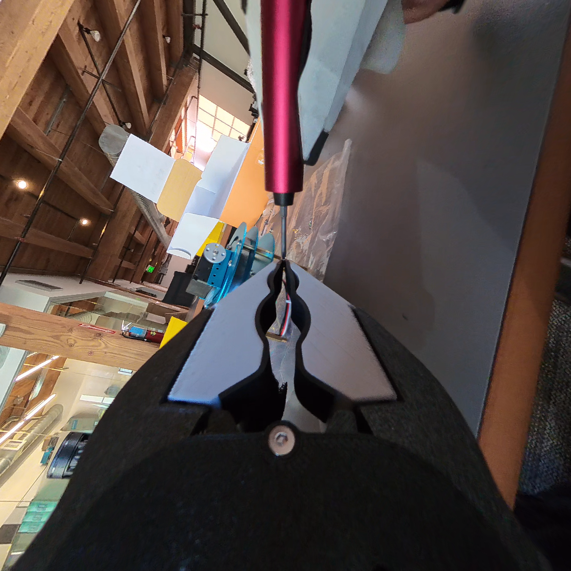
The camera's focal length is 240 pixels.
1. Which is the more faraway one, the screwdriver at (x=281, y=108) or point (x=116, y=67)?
Point (x=116, y=67).
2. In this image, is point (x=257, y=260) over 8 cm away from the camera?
Yes.
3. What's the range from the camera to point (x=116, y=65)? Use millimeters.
Approximately 4429 mm.
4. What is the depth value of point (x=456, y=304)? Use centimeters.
Approximately 10.4 cm.
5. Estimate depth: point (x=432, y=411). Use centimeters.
Approximately 6.1 cm.
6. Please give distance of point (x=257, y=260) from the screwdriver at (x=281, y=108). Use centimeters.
Approximately 12.0 cm.
